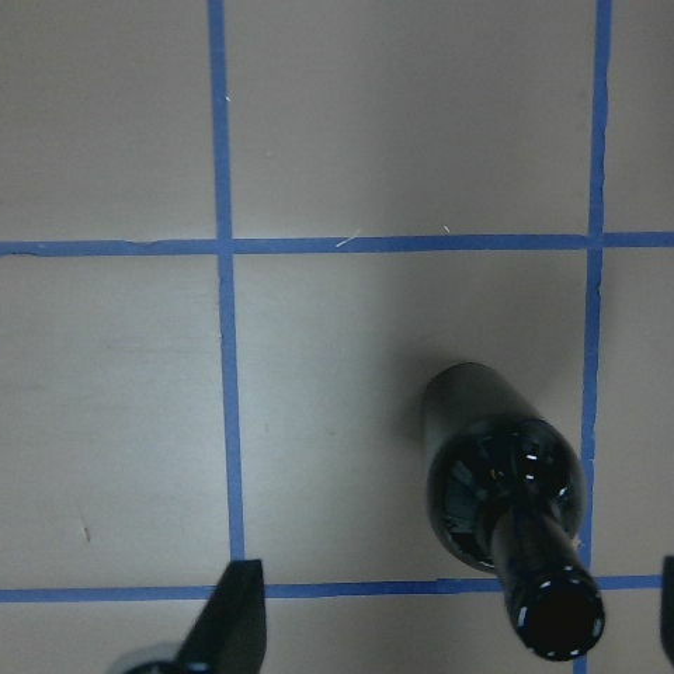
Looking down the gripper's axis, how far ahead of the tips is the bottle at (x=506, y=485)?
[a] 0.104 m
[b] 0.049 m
a

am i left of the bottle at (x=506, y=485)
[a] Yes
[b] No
a

